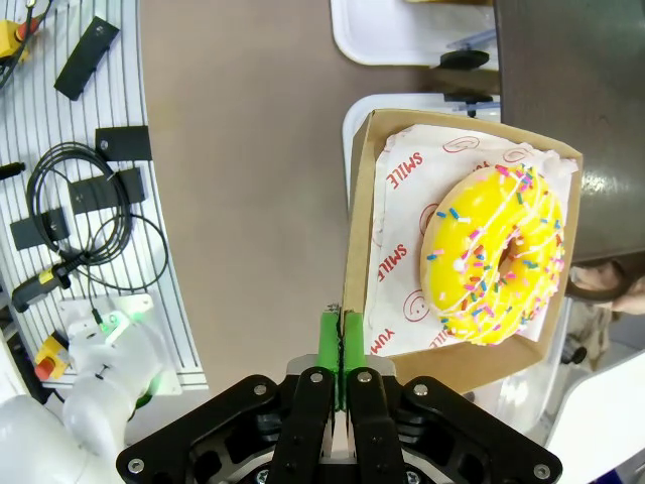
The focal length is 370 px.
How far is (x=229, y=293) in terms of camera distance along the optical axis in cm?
48.7

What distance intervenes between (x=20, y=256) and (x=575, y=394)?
124.6 cm

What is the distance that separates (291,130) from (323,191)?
0.280 feet

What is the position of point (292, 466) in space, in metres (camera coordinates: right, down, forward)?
(-0.007, 0.047, 0.070)

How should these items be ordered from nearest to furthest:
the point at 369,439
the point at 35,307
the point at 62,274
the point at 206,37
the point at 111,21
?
the point at 369,439 → the point at 206,37 → the point at 111,21 → the point at 62,274 → the point at 35,307

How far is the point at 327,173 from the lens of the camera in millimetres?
449

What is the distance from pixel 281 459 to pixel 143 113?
0.61 m

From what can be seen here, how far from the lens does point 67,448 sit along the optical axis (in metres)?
0.33

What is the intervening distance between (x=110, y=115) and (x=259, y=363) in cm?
48.8

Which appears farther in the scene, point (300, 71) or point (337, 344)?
point (300, 71)

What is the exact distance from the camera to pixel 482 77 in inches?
16.38

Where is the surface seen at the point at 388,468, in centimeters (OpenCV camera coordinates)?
(1.4, 4.8, 6.9)

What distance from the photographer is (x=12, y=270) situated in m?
0.58

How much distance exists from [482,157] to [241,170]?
334 millimetres

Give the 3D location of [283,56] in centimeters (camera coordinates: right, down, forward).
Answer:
(-4.8, -23.4, 40.0)

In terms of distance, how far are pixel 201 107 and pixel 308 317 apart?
316 mm

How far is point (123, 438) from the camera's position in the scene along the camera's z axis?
0.46 m

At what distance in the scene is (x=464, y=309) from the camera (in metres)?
0.16

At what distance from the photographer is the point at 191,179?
43.7 cm

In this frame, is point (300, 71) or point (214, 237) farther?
point (214, 237)

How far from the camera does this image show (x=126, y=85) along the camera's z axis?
51.8 cm

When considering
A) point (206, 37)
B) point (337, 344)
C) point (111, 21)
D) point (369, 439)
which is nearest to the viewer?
point (369, 439)

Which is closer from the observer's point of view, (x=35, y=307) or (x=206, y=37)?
(x=206, y=37)
